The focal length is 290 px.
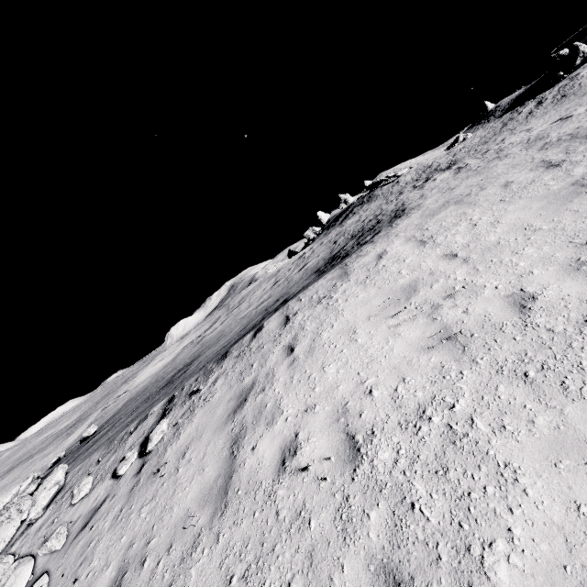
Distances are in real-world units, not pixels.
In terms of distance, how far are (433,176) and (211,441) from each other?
2449 centimetres

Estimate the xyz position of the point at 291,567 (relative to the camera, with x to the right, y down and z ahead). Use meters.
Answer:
(-0.02, 2.88, 3.09)

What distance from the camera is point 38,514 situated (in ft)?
23.1

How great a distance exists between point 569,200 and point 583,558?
637 centimetres

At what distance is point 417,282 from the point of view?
6.23m

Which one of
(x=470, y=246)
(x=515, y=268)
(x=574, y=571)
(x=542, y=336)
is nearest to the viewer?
(x=574, y=571)

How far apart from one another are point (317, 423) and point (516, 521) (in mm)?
2465

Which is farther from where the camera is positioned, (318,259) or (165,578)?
(318,259)

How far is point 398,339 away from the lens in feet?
16.4

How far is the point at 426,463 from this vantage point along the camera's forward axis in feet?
10.4

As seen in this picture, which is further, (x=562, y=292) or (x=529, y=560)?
(x=562, y=292)

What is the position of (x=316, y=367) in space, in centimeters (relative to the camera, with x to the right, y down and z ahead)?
(43, 137, 544)

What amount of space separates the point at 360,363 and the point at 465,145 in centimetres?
2931

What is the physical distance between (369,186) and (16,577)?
139ft

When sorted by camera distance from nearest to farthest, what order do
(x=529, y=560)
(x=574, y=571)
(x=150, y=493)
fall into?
(x=574, y=571) < (x=529, y=560) < (x=150, y=493)

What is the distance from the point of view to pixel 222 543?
377 centimetres

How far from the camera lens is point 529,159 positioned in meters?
9.75

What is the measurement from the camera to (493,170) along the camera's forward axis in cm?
1105

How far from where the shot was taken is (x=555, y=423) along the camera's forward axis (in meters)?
2.84

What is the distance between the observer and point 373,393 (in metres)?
4.28

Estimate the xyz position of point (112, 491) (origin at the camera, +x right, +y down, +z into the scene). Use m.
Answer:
(-3.93, 4.29, 6.38)

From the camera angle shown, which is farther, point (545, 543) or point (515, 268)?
point (515, 268)

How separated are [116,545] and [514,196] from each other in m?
11.1
